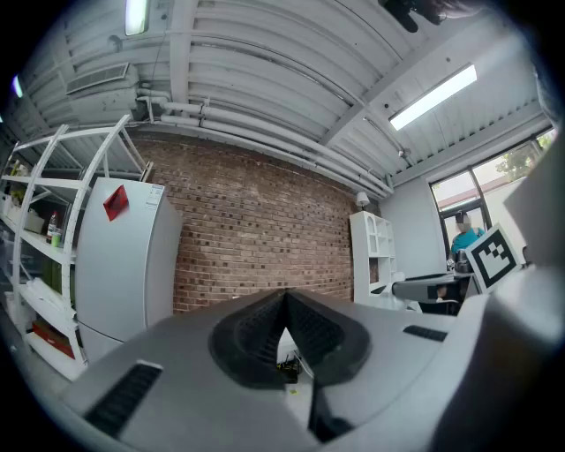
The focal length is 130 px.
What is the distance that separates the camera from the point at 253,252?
4.120ft

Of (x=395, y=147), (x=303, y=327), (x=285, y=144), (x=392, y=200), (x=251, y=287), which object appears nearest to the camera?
(x=303, y=327)

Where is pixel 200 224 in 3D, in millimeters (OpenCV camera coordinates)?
(-751, -7, 1095)

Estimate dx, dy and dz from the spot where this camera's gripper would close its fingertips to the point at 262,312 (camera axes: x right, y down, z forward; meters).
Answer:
(-0.022, 0.004, -0.033)

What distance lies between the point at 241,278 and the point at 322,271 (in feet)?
3.154

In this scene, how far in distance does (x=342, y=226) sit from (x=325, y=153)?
1073 mm

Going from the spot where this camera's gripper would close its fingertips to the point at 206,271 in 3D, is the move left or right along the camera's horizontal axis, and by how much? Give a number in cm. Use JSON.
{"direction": "left", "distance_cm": 68.1}

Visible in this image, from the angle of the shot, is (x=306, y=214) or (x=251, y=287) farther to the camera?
(x=306, y=214)

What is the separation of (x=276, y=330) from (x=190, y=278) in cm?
122.4

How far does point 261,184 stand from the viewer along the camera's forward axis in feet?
4.812

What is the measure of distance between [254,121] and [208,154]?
0.612m

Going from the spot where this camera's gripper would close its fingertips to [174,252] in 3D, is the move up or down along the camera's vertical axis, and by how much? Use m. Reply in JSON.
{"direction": "down", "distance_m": 0.150}

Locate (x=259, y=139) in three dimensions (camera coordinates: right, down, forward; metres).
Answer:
(-0.275, -0.953, 1.322)

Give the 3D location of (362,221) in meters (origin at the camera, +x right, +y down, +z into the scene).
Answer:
(1.112, -0.061, 1.730)

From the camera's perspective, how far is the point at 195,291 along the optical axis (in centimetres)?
94.4

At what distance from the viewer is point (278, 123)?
148.6 cm

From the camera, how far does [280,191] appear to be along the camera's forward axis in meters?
1.559

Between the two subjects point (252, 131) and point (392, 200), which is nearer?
point (252, 131)

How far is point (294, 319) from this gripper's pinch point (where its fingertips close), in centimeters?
2.7

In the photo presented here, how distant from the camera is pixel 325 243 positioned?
66.15 inches

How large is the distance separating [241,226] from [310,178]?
120.2 cm

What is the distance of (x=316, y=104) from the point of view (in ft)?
4.036

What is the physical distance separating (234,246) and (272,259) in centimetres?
39.8

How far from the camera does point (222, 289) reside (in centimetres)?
104.9

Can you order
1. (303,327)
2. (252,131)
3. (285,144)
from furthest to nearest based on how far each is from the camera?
(285,144) → (252,131) → (303,327)

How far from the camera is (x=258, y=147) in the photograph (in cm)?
151.4

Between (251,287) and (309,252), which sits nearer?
(251,287)
